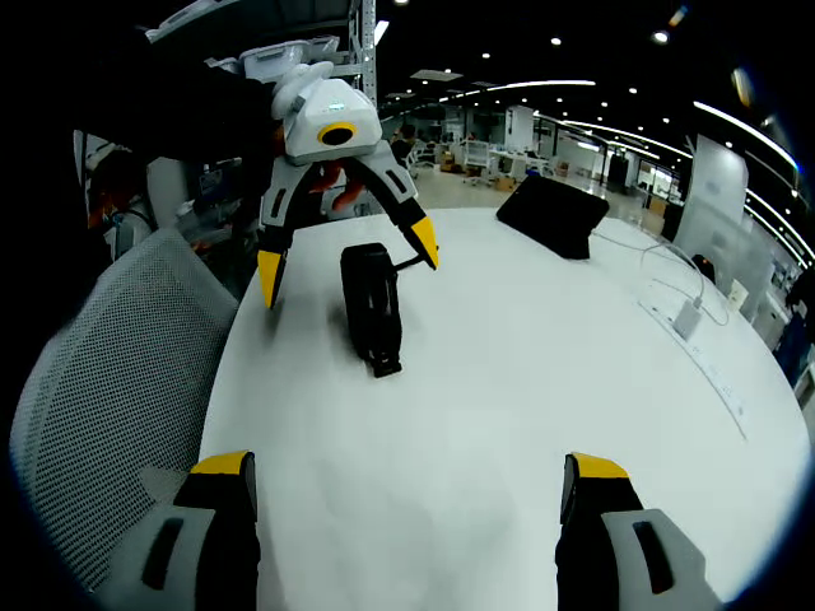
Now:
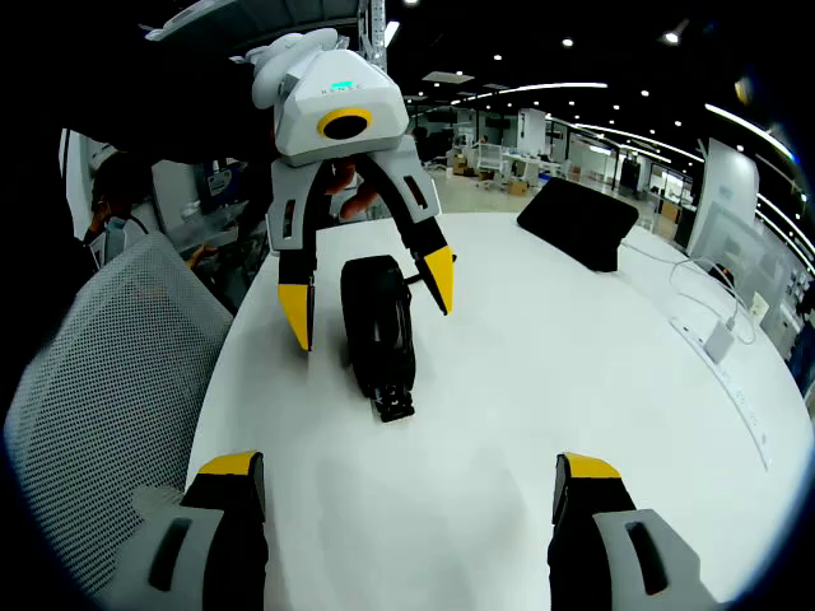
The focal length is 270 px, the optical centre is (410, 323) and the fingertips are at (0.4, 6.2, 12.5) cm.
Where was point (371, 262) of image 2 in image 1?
[364, 248]
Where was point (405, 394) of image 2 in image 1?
[394, 353]
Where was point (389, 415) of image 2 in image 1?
[380, 370]
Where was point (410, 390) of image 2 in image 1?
[398, 350]
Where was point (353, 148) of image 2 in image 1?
[341, 152]
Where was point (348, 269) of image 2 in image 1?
[346, 253]
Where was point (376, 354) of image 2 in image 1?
[371, 318]
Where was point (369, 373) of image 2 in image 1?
[365, 336]
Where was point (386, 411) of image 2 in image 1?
[378, 366]
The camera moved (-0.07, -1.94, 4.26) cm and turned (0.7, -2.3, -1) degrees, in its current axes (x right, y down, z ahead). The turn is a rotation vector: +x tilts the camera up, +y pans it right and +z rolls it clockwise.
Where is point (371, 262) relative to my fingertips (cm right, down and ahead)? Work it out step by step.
Match in image 1: (364, 248)
Lens distortion: too large to triangulate
Estimated depth ~ 19.3 cm
Right of the camera = (x - centre x) * depth / focal length = (371 - 410) * 19.3 / 270 = -2.8 cm
Down from the camera = (y - centre y) * depth / focal length = (262 - 323) * 19.3 / 270 = -4.4 cm
From the fingertips = (right, down, depth) - fingertips = (-2.8, -4.4, 19.3) - (0.4, 6.2, 12.5) = (-3.2, -10.6, 6.8) cm
Between the fingers? no
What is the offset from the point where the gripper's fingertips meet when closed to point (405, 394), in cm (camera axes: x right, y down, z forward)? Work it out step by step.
Match in image 1: (394, 353)
Lens distortion: small
Corrected for the turn = (394, 353) rotated by (-0.7, 2.3, 1) degrees = (404, 356)
Shift in y = 356 - 394 = -38 px
Pixels from centre = 356 - 323 = 33 px
Depth = (focal length * move down - pixels from centre * move ahead) / shift = (270 * (-1.94) - 33 * 4.26) / (-38) = (-523.8 - 140.58) / (-38) = -664.38 / (-38) = 17.5 cm
Right of the camera ~ -0.3 cm
Down from the camera ~ 4.8 cm
From the fingertips = (right, down, depth) - fingertips = (-0.3, 4.8, 17.5) - (0.4, 6.2, 12.5) = (-0.7, -1.4, 5.0) cm
Between the fingers? no
